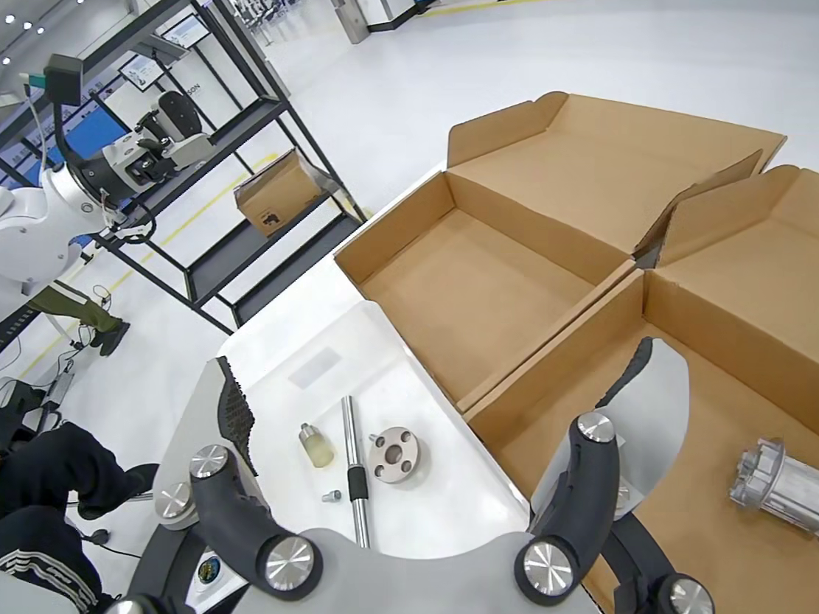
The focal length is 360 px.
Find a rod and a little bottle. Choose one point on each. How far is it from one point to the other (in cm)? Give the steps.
Rod: pixel (354, 461), depth ≈ 39.6 cm
Little bottle: pixel (315, 446), depth ≈ 41.5 cm
Offset in the image plane ≈ 5.0 cm
Depth offset = 41.5 − 39.6 = 1.9 cm
Total distance = √(offset in the image plane² + depth offset²) = √(5.0² + 1.9²) = 5.3 cm
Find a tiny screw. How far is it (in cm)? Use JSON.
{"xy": [330, 497], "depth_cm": 38.7}
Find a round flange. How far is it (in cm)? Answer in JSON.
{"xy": [393, 454], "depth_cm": 38.4}
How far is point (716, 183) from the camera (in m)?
0.314
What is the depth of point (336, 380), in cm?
45.5
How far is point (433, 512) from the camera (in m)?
0.341
